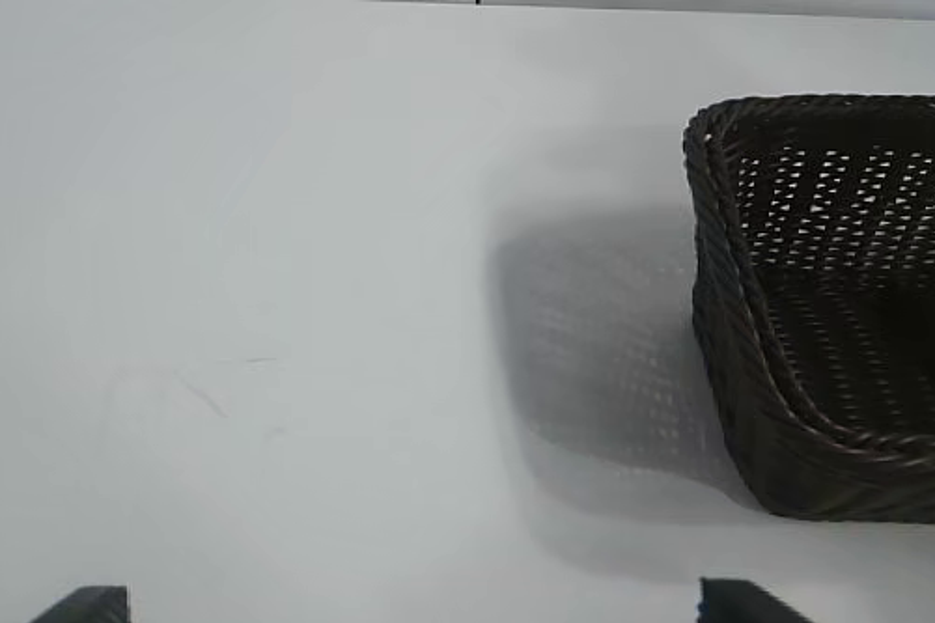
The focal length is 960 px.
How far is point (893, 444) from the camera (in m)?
0.342
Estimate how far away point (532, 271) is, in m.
0.501
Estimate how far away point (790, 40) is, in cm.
64.7
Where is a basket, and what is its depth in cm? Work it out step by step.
Position in the image: (851, 213)
Endpoints: (846, 96), (846, 519)
Size in pixels = 519 − 96 = 423 px
Physical size ≈ 19.0 cm
Distance from the camera = focal length × physical size ÷ size in pixels = 960 × 19.0 ÷ 423 = 43.1 cm
